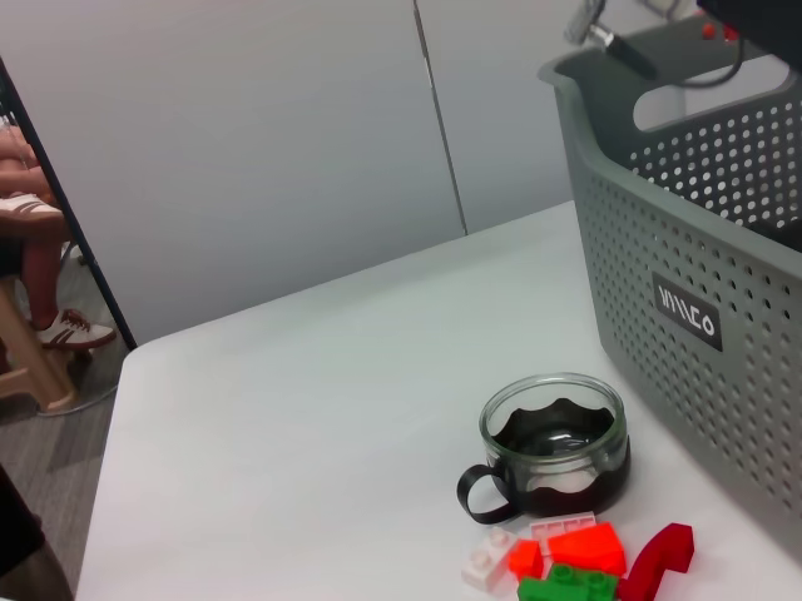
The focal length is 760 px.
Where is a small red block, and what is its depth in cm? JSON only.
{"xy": [524, 564], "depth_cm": 36.1}
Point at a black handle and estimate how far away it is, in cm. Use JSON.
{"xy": [478, 472], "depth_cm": 38.7}
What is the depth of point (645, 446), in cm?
42.8
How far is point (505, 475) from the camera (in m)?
0.388
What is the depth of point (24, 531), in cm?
66.0
